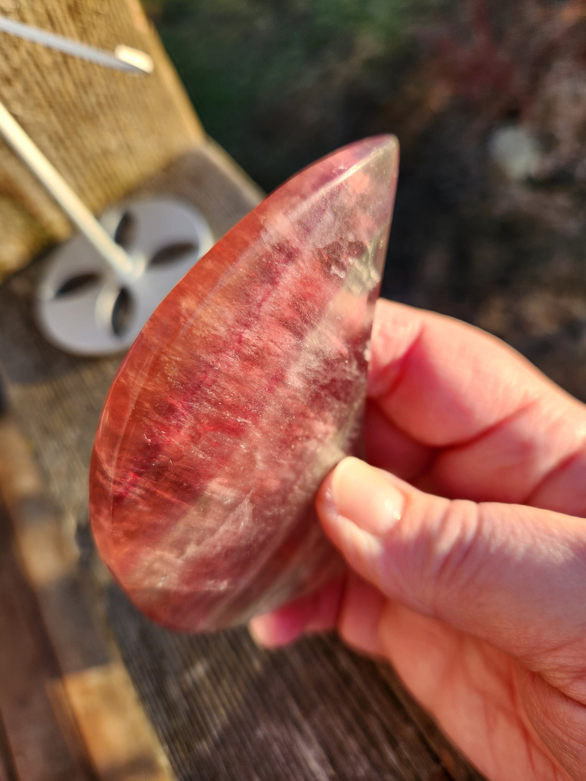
The true width of the red stone at <246, 401> is 0.04 meters.
The length of the red stone at <246, 401> is about 0.09 meters.
